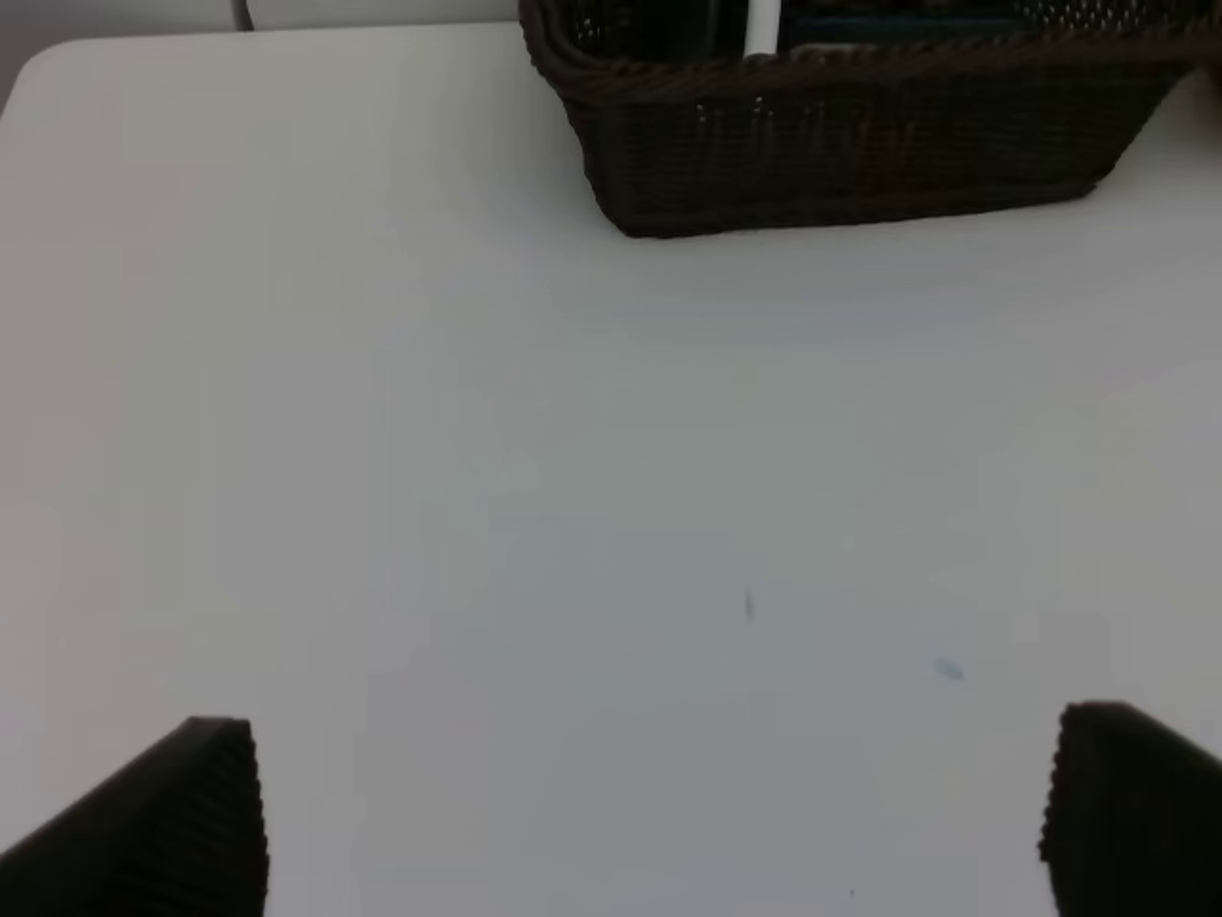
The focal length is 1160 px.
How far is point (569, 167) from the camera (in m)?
0.555
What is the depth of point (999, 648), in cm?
41.0
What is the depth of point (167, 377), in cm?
48.4
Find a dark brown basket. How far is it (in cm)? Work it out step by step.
Location: (860, 134)
Edges: (569, 118), (1146, 118)
Apparent size = 1146 − 569 = 577 px
True size ≈ 24.2 cm
Depth = focal length × true size / apparent size = 1160 × 24.2 / 577 = 48.7 cm
